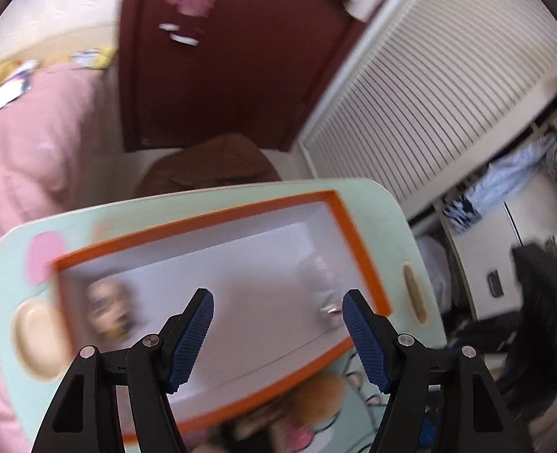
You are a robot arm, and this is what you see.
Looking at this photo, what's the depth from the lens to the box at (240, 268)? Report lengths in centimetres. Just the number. 21.4
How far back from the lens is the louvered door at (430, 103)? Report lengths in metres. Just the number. 0.484
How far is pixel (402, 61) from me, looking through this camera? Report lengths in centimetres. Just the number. 52.5
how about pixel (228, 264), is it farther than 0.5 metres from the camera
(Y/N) N
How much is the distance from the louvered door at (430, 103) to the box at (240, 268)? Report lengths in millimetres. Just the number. 653
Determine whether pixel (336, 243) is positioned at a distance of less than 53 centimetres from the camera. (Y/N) Y
